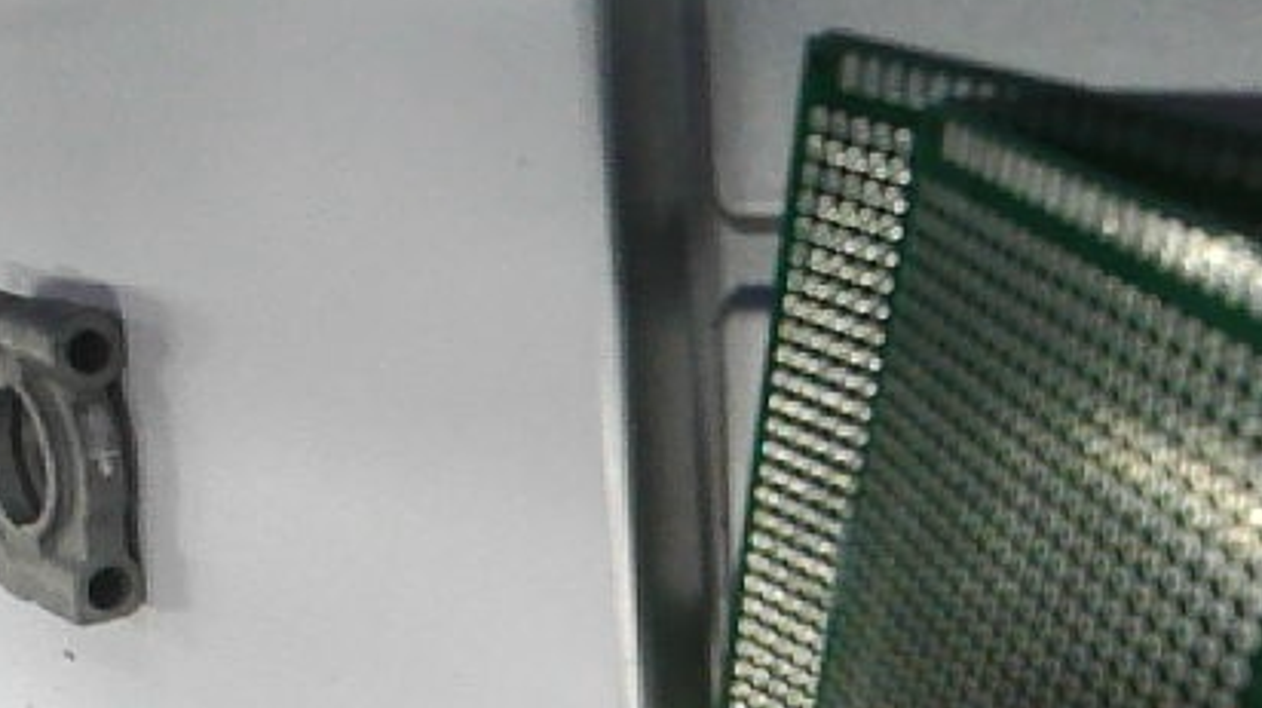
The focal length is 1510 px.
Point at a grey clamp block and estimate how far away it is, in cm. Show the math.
Position in the image: (59, 540)
Edges: (38, 300), (63, 614)
Apparent span = √((63 − 38)² + (614 − 300)²) = 315 px
True span ≈ 5.2 cm
Depth = focal length × true span / apparent span = 1510 × 5.2 / 315 = 24.9 cm
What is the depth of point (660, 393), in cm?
16.0
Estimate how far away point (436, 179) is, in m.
0.187
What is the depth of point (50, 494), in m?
0.251
